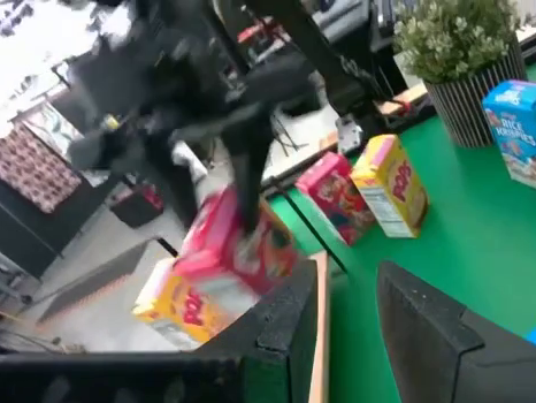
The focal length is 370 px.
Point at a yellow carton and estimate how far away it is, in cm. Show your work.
Location: (385, 179)
Opposite edges: (367, 144), (416, 236)
Apparent size = √((416 − 367)² + (236 − 144)²) = 104 px
True size ≈ 14.0 cm
Distance = focal length × true size / apparent size = 370 × 14.0 / 104 = 49.8 cm
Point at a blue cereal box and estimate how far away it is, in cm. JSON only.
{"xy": [526, 105], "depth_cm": 36.5}
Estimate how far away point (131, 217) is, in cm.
422.9
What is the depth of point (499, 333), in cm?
6.5
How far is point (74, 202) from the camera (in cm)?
550.5
